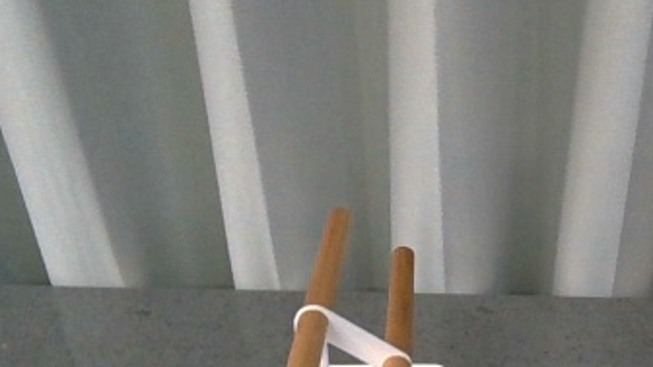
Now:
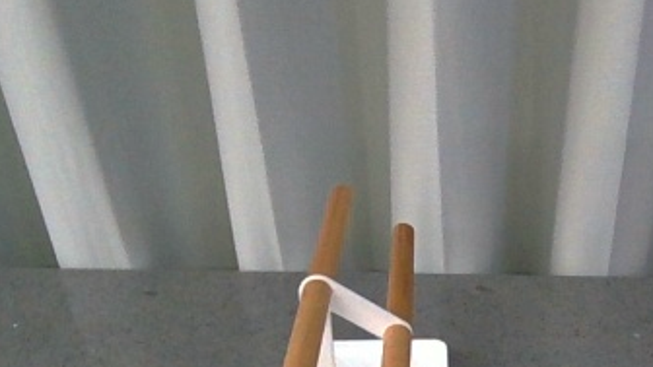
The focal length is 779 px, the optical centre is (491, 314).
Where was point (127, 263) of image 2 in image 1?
[120, 280]
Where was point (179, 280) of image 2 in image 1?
[174, 299]
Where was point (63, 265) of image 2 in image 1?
[54, 282]
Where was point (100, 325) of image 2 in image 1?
[91, 346]
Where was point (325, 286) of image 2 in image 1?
[321, 317]
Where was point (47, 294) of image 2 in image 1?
[38, 313]
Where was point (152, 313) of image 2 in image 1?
[145, 334]
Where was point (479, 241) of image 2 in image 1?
[480, 261]
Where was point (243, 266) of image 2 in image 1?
[239, 285]
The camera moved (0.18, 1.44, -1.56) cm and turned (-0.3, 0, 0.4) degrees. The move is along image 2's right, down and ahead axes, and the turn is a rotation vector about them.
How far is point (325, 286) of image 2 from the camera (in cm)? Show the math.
Match in image 1: (321, 317)
Lens distortion: small
With the camera's turn undone = (321, 317) rotated by (0.3, 0, -0.4) degrees = (321, 314)
Disparity in y = 314 - 286 = 28 px
Pixels from centre = 314 - 314 = 0 px
Depth = (focal length * move down - pixels from centre * move ahead) / disparity = (779 * 1.44 - 0 * (-1.56)) / 28 = (1121.76 - 0) / 28 = 1121.76 / 28 = 40.1 cm
